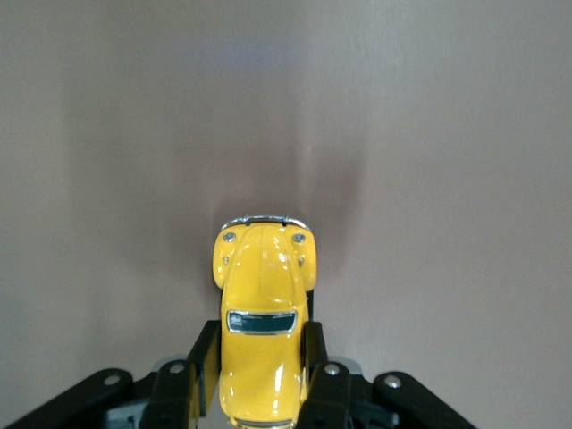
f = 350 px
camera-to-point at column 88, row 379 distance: 11 centimeters.
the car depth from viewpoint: 14 centimeters.
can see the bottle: False.
